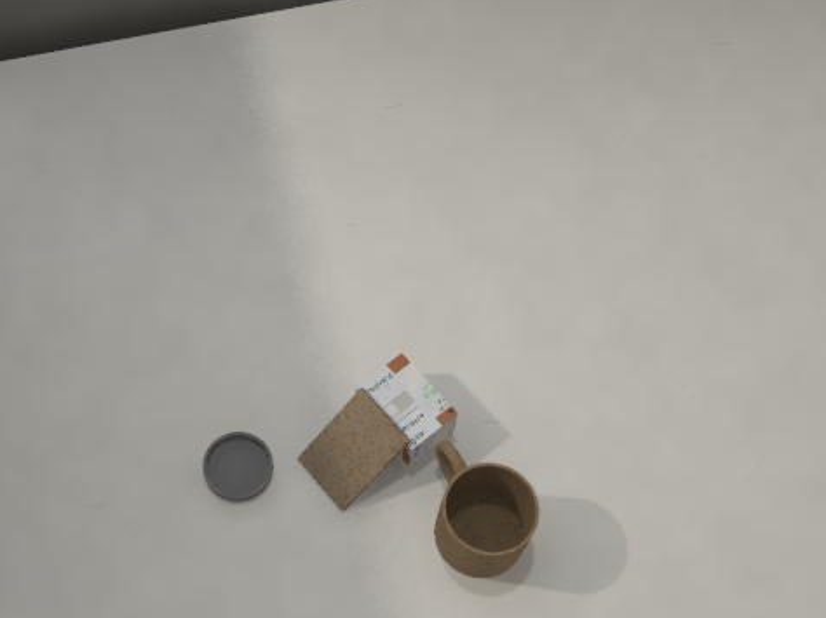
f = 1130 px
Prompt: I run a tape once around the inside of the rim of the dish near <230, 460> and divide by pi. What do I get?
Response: 5.4 centimeters.

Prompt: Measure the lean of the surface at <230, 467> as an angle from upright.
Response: 90°.

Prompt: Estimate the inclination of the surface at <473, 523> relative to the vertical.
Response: 90°.

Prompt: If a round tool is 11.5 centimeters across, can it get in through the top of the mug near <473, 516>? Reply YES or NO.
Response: NO.

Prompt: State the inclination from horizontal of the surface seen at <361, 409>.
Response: 36°.

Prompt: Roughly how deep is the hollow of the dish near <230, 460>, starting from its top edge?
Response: 0.9 centimeters.

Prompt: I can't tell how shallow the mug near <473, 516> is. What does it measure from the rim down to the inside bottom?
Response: 6.4 centimeters.

